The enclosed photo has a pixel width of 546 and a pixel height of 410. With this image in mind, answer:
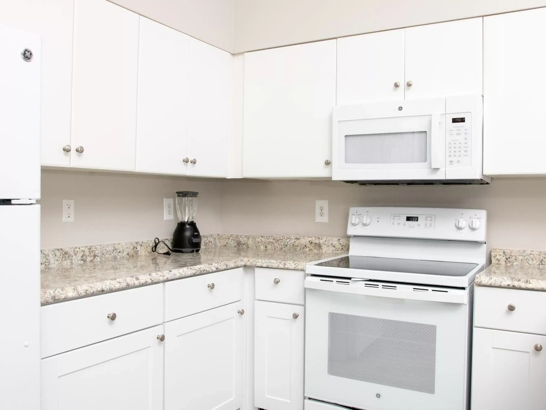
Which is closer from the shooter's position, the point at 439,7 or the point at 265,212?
the point at 439,7

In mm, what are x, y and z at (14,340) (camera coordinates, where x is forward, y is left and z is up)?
(1360, 702, -368)

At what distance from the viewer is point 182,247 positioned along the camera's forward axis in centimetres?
266

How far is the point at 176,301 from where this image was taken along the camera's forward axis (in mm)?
2049

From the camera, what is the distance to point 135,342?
187 cm

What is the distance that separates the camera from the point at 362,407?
2.12 meters

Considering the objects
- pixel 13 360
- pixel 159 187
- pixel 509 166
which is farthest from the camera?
pixel 159 187

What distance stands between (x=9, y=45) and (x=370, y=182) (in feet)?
5.79

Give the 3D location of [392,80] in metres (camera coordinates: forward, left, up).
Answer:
(2.33, -0.57, 0.59)

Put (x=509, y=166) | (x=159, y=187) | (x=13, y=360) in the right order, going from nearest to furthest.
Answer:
(x=13, y=360), (x=509, y=166), (x=159, y=187)

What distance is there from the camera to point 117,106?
210 centimetres

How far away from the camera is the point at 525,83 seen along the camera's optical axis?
2063 millimetres

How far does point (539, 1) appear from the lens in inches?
80.1

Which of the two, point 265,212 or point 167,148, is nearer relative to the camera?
point 167,148

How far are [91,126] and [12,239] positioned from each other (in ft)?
2.50

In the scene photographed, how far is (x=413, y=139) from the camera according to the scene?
7.38 ft

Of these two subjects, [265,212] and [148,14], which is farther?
[265,212]

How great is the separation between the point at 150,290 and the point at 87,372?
1.22ft

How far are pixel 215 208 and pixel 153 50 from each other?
1179mm

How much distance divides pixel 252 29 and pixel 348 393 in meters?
1.92

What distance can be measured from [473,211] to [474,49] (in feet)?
2.45

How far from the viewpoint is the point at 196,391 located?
7.10 ft

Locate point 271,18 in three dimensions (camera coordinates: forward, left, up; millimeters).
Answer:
(2676, 10, 1002)
